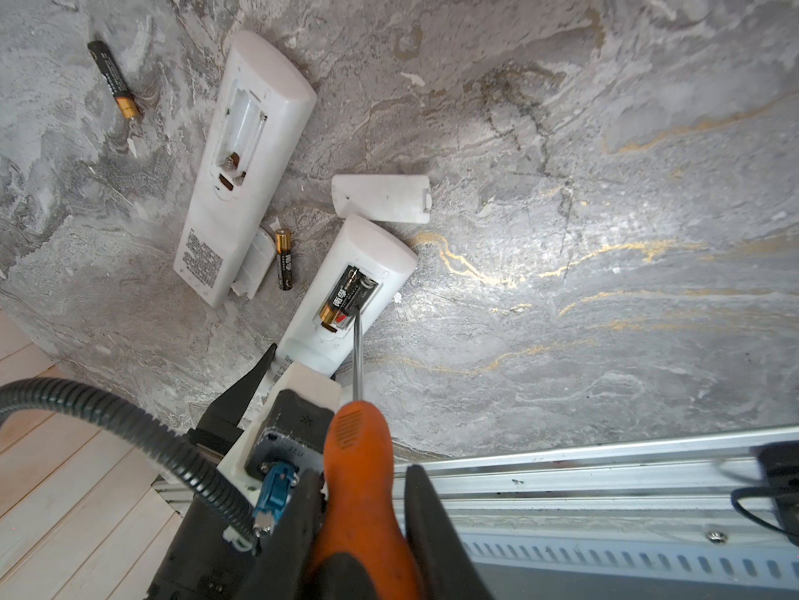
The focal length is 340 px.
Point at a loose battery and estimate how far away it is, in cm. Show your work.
Location: (283, 260)
Edge pixels: (284, 228), (284, 290)
Span in pixels = 290 - 228 = 62 px
Physical span: about 4.3 cm
Depth = focal length * physical span / span in pixels = 340 * 4.3 / 62 = 23.6 cm
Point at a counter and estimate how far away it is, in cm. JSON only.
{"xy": [626, 286], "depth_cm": 16.9}
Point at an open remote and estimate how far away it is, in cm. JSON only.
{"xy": [371, 244], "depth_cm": 19.2}
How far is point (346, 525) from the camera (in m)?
0.070
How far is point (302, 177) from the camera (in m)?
0.210
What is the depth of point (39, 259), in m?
0.395
